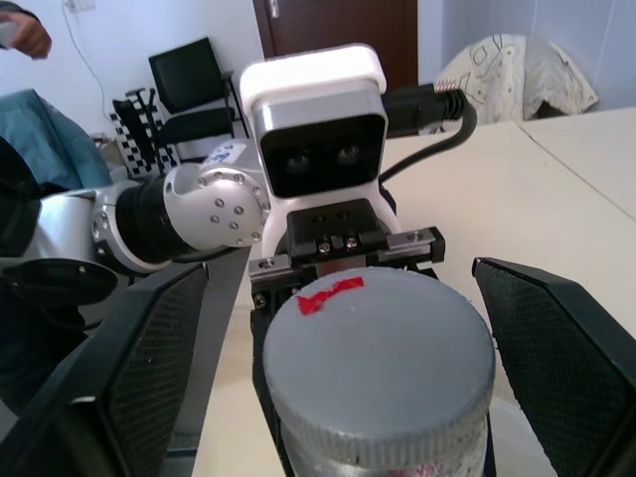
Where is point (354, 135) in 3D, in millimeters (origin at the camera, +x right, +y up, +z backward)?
(13, 33, -128)

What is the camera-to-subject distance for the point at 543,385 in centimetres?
7.2

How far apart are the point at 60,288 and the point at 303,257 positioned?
0.645ft

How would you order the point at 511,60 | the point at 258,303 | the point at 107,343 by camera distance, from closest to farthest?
the point at 107,343, the point at 258,303, the point at 511,60

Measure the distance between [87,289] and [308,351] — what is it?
0.791ft

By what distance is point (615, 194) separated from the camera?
1.412ft

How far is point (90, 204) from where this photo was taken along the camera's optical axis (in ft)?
0.889

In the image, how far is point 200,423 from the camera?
0.281 m

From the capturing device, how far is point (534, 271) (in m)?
0.082

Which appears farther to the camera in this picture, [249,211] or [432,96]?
[249,211]

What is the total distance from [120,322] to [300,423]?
35 millimetres

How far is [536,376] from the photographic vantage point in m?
0.075

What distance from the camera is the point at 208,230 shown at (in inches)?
9.60

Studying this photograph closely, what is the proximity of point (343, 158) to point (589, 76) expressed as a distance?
1158mm

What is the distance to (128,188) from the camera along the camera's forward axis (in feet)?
0.878

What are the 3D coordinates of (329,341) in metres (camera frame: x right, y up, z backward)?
(0.003, -0.020, -0.077)

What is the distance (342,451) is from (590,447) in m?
0.039

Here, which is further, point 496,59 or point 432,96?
point 496,59

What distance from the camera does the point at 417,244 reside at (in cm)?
14.8

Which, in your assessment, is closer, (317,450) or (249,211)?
(317,450)

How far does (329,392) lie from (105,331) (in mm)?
39

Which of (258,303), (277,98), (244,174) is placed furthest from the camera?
(244,174)

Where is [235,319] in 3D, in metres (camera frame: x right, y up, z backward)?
(-0.069, -0.072, -0.342)
